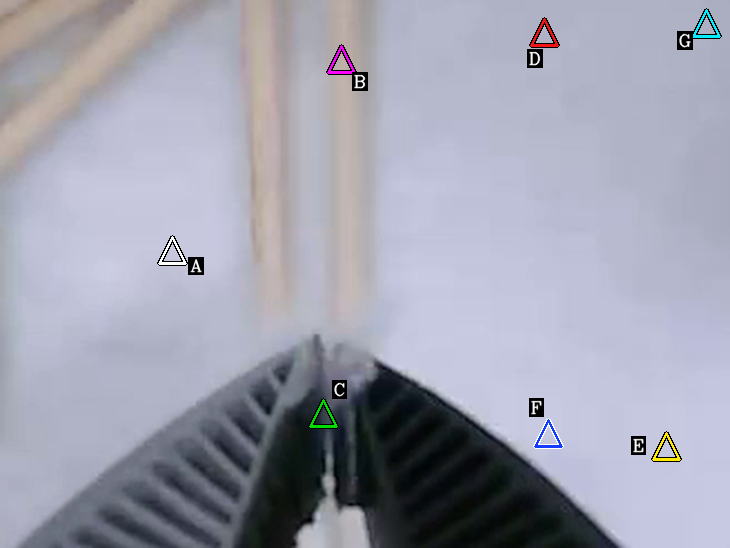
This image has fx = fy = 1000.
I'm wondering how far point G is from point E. 0.077 m
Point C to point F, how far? 0.072 m
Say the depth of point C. 0.127 m
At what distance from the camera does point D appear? 0.158 m
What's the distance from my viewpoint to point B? 0.162 m
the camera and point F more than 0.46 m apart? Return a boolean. False
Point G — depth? 0.155 m
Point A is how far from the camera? 0.178 m
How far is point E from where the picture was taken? 0.186 m
